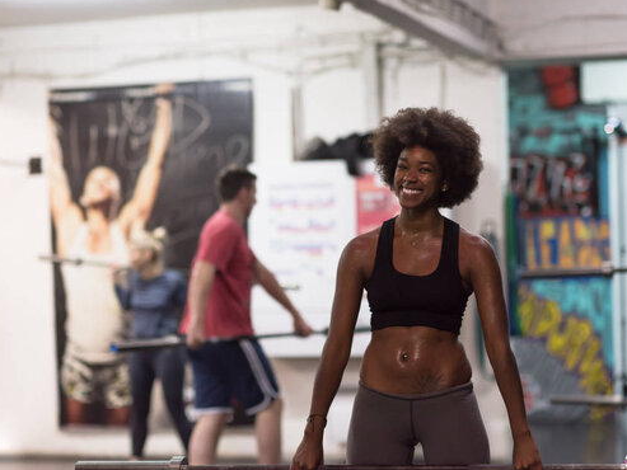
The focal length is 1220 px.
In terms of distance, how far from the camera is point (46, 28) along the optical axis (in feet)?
27.6

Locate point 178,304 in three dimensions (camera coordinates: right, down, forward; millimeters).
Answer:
(-802, 412, 7290)

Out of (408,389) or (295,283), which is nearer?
(408,389)

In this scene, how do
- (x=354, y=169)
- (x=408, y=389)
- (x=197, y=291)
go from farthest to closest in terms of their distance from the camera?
(x=354, y=169)
(x=197, y=291)
(x=408, y=389)

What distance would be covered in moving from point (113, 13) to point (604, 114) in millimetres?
3929

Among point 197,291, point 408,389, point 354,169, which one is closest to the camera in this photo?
point 408,389

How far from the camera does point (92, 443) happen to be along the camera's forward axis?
27.3ft

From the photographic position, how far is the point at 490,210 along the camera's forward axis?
7.85 m

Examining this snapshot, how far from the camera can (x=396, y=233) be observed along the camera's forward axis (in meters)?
3.42

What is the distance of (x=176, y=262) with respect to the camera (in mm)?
8048

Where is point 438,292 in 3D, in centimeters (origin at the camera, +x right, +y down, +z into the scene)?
(34, 16, 330)

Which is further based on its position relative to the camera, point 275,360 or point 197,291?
point 275,360

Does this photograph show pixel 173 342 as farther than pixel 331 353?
Yes

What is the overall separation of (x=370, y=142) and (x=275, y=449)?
2508 millimetres

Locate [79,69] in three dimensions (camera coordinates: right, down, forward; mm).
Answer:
(-1589, -1127, 8326)

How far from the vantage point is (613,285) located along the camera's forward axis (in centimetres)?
1018

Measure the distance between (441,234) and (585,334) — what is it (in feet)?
20.9

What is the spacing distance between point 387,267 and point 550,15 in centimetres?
478

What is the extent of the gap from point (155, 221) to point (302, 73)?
1.37 m

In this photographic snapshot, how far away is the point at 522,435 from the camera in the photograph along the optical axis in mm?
3166

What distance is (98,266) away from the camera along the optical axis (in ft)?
26.8

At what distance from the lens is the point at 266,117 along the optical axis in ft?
26.2

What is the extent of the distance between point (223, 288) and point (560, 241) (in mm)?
4233
